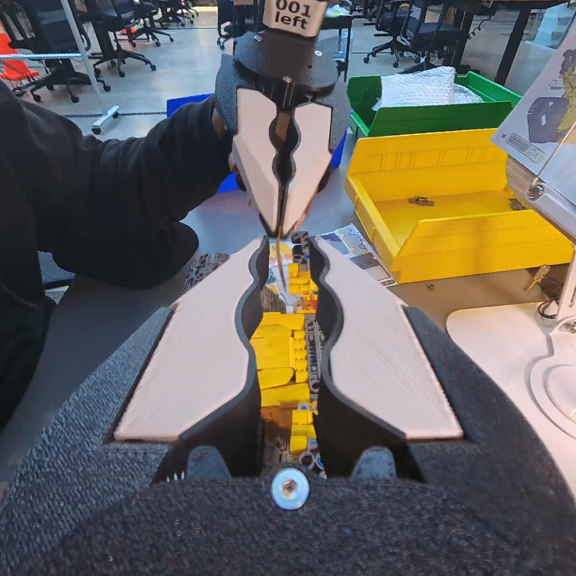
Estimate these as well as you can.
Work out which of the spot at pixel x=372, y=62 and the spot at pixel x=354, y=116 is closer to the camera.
the spot at pixel x=354, y=116
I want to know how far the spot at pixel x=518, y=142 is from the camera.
roughly 279mm
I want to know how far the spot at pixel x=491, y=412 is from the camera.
roughly 68mm
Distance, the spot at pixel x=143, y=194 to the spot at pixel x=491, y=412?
roughly 379mm
